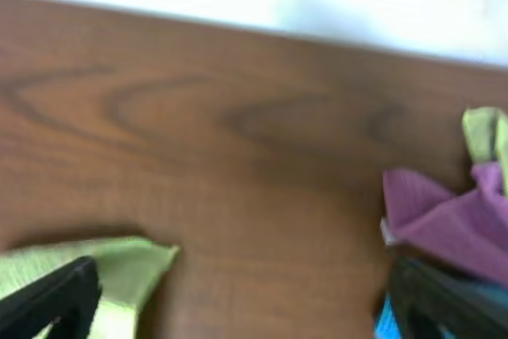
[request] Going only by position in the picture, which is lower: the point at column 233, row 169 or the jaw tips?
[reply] The jaw tips
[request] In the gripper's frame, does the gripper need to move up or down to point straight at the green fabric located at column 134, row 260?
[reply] Down
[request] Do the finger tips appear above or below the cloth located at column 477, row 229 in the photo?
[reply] Below
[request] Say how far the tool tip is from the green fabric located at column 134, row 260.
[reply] 16.8 cm
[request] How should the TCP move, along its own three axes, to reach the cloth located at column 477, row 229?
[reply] Right: 18.4 cm, down: 6.9 cm, forward: 12.3 cm
